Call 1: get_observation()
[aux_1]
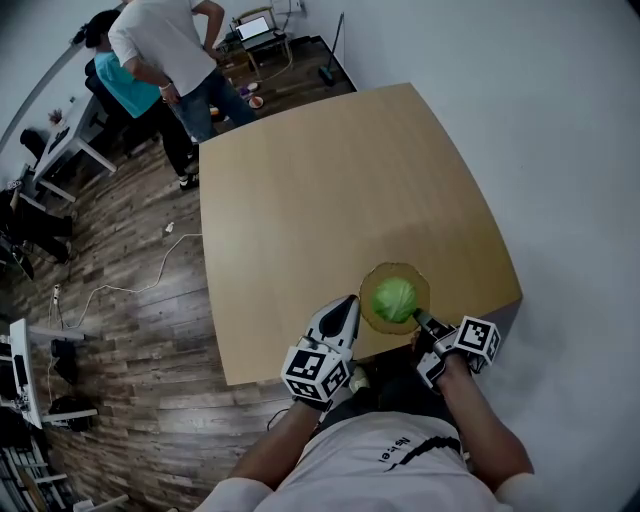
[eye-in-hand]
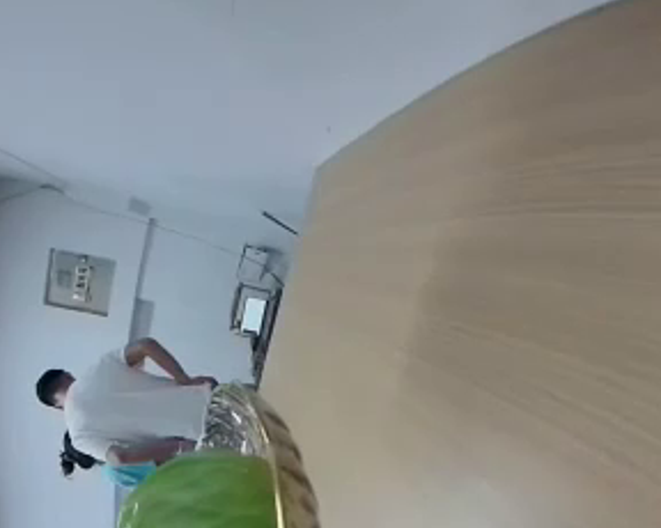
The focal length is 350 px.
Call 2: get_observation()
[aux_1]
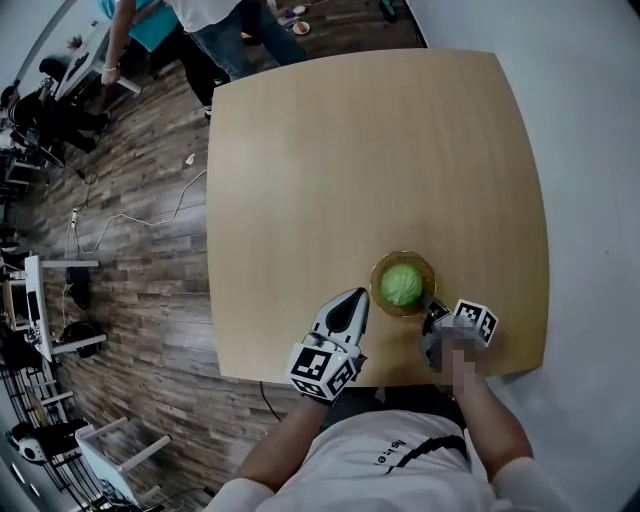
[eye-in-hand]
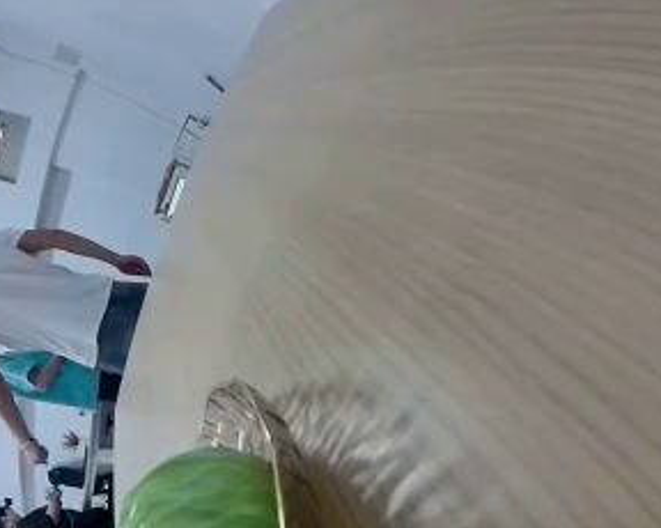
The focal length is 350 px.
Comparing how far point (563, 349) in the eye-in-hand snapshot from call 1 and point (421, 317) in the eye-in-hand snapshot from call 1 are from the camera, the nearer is point (563, 349) in the eye-in-hand snapshot from call 1.
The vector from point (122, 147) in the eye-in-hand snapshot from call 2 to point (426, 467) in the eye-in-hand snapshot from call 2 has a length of two hundred seventy-eight centimetres.
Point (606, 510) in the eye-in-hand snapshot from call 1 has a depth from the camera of fourteen centimetres.
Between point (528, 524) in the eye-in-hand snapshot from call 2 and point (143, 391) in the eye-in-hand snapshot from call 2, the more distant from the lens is point (143, 391) in the eye-in-hand snapshot from call 2.
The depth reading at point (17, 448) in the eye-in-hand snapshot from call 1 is two hundred eight centimetres.
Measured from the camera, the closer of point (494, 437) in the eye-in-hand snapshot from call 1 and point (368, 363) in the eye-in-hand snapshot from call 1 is point (494, 437) in the eye-in-hand snapshot from call 1.
